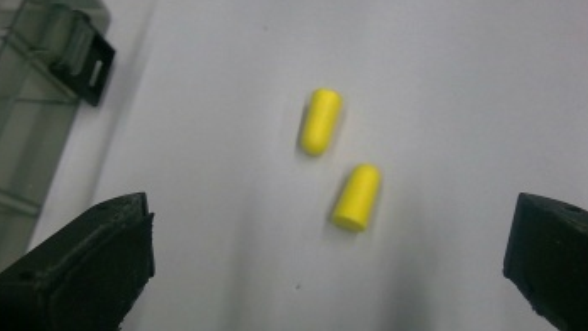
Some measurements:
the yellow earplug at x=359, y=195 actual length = 1 inch
